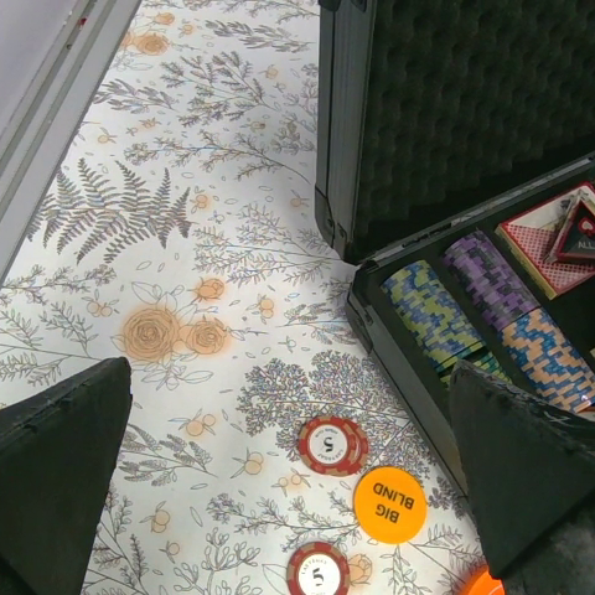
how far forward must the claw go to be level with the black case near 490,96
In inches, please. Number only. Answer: 9.6
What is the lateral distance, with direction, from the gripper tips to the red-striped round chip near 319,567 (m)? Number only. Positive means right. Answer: +0.018
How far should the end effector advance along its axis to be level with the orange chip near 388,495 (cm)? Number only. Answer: 4.9
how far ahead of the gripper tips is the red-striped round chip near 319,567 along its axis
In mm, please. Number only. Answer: 6
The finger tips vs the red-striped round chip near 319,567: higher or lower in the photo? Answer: higher
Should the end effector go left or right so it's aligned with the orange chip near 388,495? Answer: right
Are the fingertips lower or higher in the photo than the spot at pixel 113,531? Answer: higher
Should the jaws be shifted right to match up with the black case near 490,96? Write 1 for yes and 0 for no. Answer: 1
